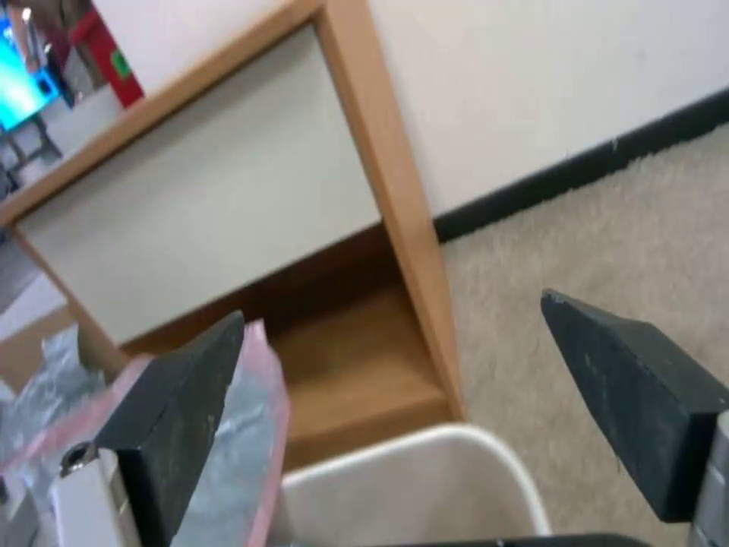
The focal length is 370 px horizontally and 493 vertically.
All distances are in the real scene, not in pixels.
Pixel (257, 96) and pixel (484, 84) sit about 47.7cm from each other.
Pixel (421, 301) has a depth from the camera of 44.0cm.
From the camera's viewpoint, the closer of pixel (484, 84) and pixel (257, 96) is pixel (257, 96).
